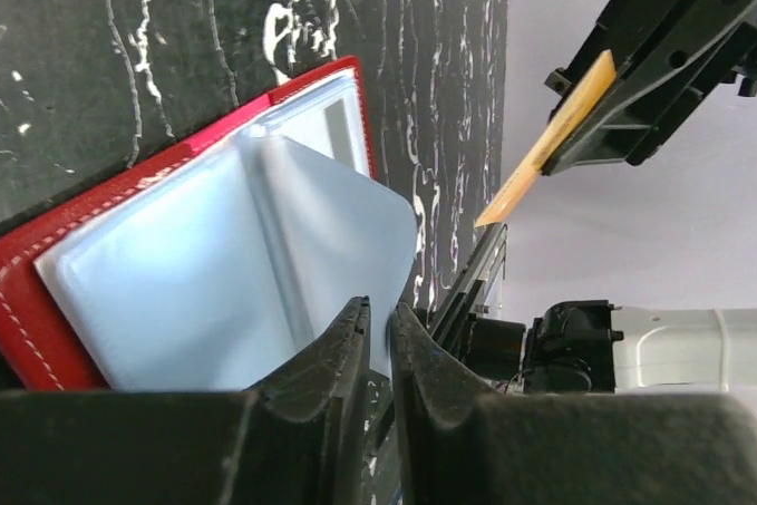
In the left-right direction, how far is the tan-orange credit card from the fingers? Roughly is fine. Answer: Right 4 inches
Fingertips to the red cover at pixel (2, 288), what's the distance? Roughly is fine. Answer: 4 inches
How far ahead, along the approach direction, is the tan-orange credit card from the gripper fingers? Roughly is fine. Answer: 5 inches
